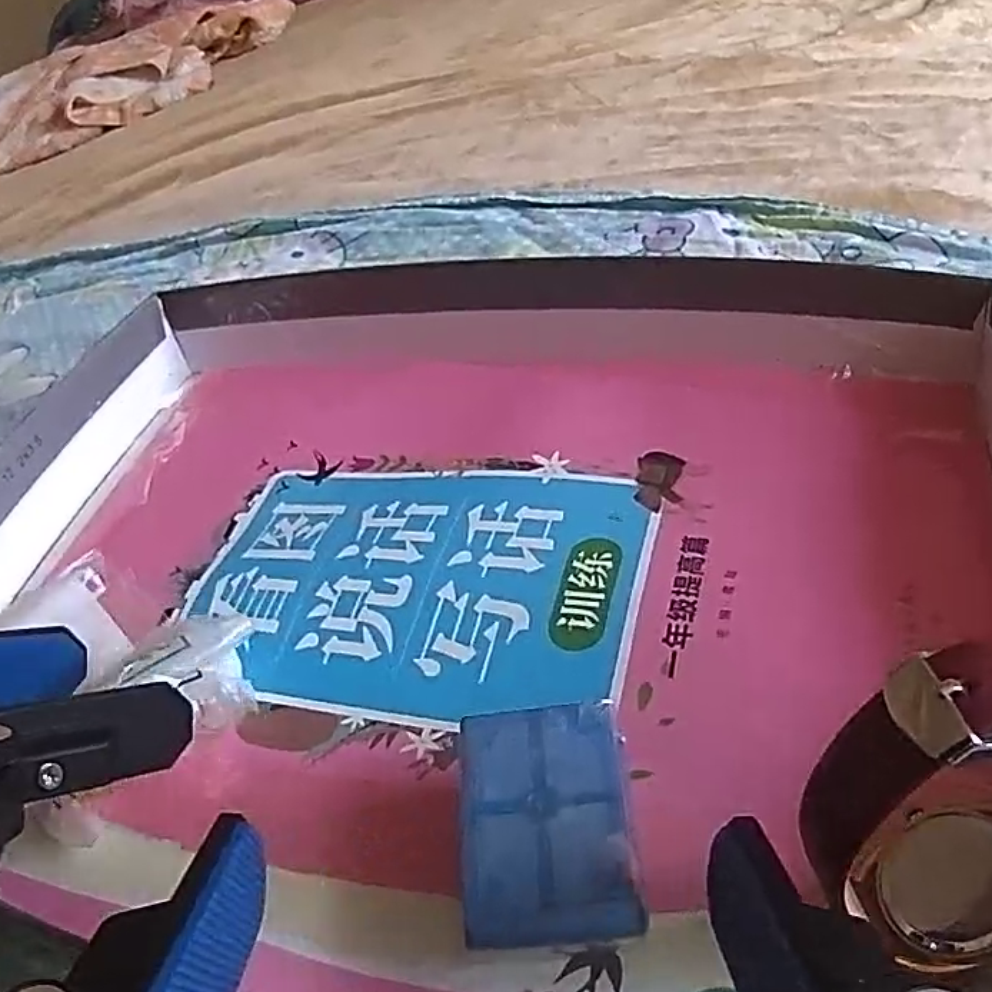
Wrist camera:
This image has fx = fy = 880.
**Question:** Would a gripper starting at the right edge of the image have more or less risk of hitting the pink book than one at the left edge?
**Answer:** more

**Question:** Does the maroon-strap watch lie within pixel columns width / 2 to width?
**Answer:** yes

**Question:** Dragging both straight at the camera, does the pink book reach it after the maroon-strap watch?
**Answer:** yes

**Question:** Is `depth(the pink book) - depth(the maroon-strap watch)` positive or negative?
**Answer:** positive

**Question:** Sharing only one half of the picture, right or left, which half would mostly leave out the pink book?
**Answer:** left

